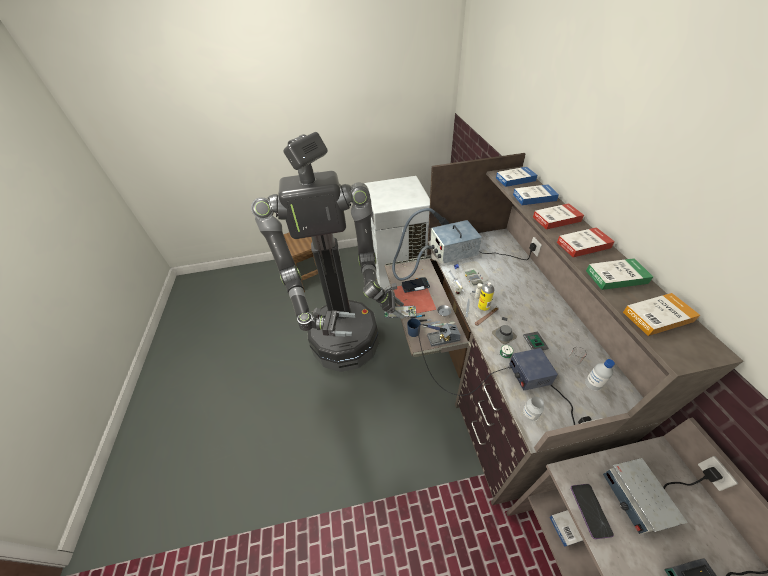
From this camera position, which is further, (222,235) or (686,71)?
(222,235)

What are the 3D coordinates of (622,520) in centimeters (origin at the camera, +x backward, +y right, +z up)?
(-108.7, 78.9, -76.9)

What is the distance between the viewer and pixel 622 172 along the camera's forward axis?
1.284 metres

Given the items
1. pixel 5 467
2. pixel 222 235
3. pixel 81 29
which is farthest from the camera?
pixel 222 235

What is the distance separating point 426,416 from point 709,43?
208.2 cm

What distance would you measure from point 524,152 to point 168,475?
2866 mm

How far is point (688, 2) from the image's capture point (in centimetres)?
96.6

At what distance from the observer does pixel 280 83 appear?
2375 millimetres

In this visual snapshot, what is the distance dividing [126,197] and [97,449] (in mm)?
1907

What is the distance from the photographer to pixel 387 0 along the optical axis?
7.127 ft

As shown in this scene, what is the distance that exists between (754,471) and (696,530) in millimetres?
259

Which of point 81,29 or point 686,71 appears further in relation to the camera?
point 81,29

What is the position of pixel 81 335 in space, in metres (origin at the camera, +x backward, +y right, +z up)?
(-2.069, -1.905, -0.299)

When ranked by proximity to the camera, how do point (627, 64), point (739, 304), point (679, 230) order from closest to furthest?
point (739, 304) < point (679, 230) < point (627, 64)

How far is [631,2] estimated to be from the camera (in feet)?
3.714

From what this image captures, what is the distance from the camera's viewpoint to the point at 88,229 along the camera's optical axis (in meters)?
2.282

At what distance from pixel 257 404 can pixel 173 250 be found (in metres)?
1.825

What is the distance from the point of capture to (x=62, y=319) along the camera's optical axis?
1955 mm

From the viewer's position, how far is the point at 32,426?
1.675m

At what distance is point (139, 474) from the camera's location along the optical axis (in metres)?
2.013

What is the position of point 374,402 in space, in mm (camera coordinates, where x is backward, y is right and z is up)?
(-2260, -65, -787)

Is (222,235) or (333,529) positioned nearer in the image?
(333,529)

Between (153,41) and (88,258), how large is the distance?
4.849ft
